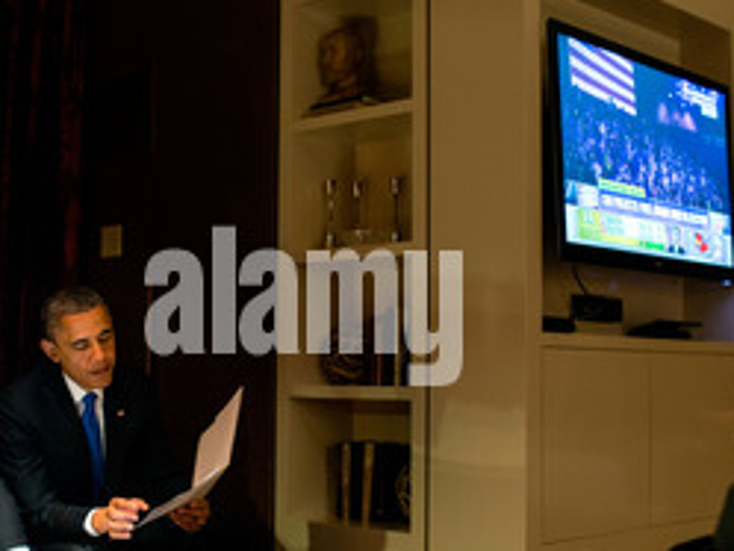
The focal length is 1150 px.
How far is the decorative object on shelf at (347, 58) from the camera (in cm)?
339.5
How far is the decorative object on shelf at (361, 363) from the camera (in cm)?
327.6
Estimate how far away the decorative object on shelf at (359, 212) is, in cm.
344.8
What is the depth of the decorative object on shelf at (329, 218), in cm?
348.7
